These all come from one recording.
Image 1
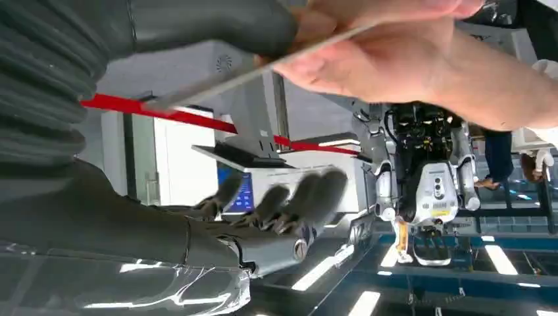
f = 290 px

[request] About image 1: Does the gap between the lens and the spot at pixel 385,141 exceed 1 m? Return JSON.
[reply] {"value": true}
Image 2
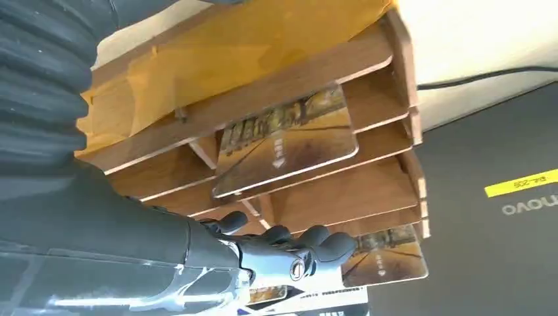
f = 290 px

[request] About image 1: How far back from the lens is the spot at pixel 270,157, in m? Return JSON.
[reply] {"value_m": 1.31}
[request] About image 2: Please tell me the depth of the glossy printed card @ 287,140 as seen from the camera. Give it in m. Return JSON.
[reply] {"value_m": 0.10}
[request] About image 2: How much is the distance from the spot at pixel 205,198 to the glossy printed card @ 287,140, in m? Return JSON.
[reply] {"value_m": 0.09}
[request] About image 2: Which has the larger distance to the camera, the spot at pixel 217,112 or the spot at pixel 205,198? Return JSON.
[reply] {"value": "spot at pixel 205,198"}
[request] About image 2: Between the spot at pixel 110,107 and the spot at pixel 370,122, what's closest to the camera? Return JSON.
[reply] {"value": "spot at pixel 370,122"}
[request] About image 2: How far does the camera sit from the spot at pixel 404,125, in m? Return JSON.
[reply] {"value_m": 0.14}
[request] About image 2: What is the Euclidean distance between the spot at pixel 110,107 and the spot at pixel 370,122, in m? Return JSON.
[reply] {"value_m": 0.14}
